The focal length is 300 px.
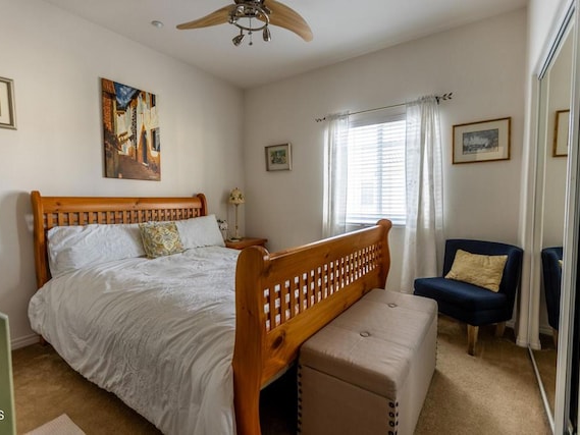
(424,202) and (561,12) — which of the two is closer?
(561,12)

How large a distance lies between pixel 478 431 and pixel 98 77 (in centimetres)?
387

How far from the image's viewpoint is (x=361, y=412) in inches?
49.7

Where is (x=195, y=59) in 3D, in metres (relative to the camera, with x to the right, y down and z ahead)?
(-1.10, -1.83, 3.44)

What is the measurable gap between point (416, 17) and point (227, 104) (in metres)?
2.47

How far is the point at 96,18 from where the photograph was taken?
8.69 feet

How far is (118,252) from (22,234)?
28.0 inches

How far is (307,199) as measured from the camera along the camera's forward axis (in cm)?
386

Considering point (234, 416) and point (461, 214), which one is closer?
point (234, 416)

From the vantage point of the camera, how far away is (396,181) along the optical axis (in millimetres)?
3224

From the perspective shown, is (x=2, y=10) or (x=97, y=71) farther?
(x=97, y=71)

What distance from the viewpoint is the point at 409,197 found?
9.96 feet

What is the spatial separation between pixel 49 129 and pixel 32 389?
6.45 ft

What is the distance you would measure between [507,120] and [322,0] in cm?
188

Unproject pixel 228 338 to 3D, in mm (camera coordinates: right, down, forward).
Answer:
(-267, 527, 1293)

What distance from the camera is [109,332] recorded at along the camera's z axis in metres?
1.63

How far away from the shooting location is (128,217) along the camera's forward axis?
9.78ft

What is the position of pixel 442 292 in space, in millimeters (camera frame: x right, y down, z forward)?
(1226, 605, 2408)

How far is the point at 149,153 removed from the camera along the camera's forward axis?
3.17 meters

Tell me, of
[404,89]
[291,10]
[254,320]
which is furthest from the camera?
[404,89]

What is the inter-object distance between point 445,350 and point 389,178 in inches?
68.1

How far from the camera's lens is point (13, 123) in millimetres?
2270

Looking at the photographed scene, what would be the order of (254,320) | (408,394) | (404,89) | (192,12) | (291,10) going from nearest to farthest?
1. (254,320)
2. (408,394)
3. (291,10)
4. (192,12)
5. (404,89)
